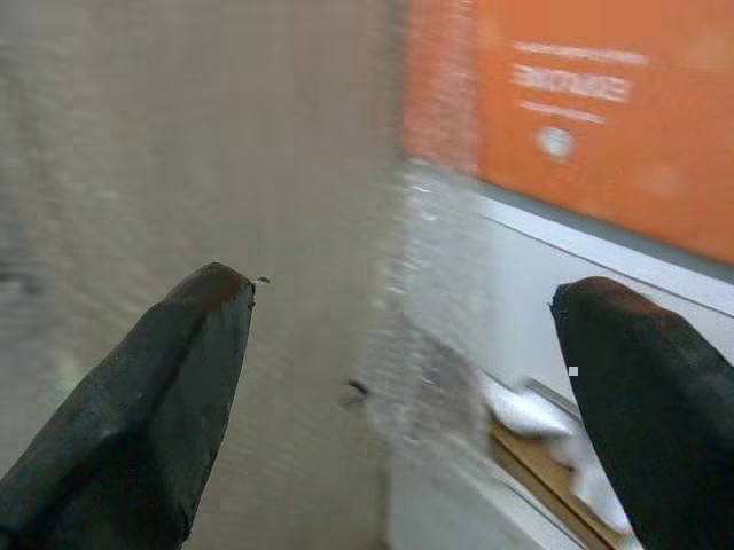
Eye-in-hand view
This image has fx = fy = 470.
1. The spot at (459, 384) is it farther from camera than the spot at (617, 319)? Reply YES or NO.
YES
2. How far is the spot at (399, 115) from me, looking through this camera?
Close to 13.6 inches.
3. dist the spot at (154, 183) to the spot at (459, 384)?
My estimate is 11.5 inches.
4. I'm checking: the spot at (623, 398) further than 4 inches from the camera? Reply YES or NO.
NO
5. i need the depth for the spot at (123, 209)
Somewhere near 10.1 inches.
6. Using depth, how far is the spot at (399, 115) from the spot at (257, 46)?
4.6 inches or so.
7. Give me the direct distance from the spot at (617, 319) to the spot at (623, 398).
Best guess: 0.5 inches.
